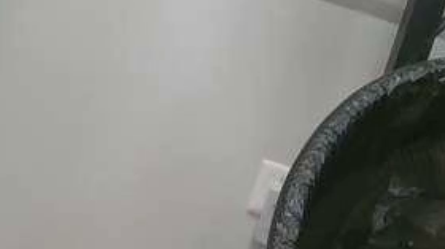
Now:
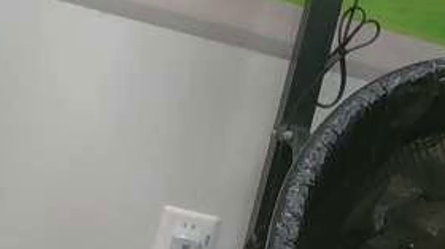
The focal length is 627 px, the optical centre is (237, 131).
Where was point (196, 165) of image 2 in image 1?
[296, 122]
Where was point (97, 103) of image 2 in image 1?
[205, 56]
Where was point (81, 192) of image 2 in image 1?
[185, 141]
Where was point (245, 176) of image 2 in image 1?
hidden
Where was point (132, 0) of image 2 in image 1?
out of view
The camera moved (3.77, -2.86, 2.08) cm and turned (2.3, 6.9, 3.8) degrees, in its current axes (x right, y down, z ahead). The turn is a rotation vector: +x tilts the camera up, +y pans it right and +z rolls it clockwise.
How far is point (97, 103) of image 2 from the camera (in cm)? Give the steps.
In image 1: (205, 56)
Lens distortion: small
Without the rotation = (205, 56) rotated by (-2.3, -6.9, -3.8) degrees = (125, 85)
Parallax in x = 125 − 97 = 28 px
Pixels from centre = 125 − 237 = -112 px
Depth = (focal length × move right − pixels from centre × move ahead) / parallax = (627 × 3.77 − (-112) × 2.08) / 28 = (2363.79 − (-232.96)) / 28 = 2596.75 / 28 = 92.7 cm
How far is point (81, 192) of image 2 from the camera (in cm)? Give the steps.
In image 1: (185, 141)
Lens distortion: small
Without the rotation = (185, 141) rotated by (-2.3, -6.9, -3.8) degrees = (109, 173)
Parallax in x = 109 − 81 = 28 px
Pixels from centre = 109 − 237 = -128 px
Depth = (focal length × move right − pixels from centre × move ahead) / parallax = (627 × 3.77 − (-128) × 2.08) / 28 = (2363.79 − (-266.24)) / 28 = 2630.03 / 28 = 93.9 cm
